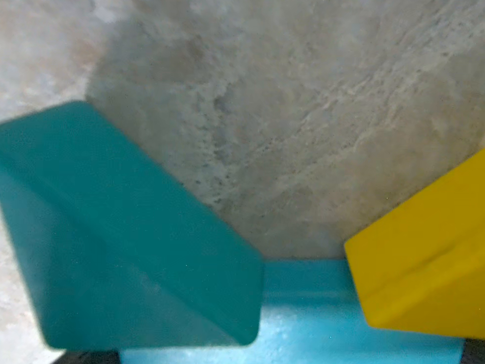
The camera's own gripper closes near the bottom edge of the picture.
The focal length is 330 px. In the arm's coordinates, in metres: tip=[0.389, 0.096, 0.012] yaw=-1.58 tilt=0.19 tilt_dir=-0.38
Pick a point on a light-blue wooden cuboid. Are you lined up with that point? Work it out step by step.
Light-blue wooden cuboid: at (320, 313)
Spot straight below the gripper: (290, 359)
Error right in the picture ≈ 0.007 m
Error up in the picture ≈ 0.020 m
Picture right, in the arm's axes = (cos(yaw), sin(yaw)) = (cos(-1.58), sin(-1.58)) = (-0.009, -1.000)
Picture up, in the arm's axes = (-sin(yaw), cos(yaw)) = (1.000, -0.009)
Move = error right · picture right + error up · picture up = 0.007 · (-0.009, -1.000) + 0.020 · (1.000, -0.009) = (0.020, -0.007) m
Target = tip + move = (0.389, 0.096) + (0.020, -0.007) = (0.409, 0.089) m
Distance to move = √(0.020² + (-0.007)²) = 0.021 m
Lined up (within 0.02 m)? 0.021 ≥ 0.02, so no
